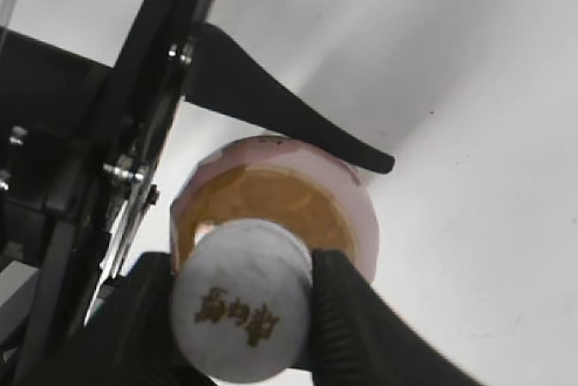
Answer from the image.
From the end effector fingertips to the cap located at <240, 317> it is 12 millimetres.
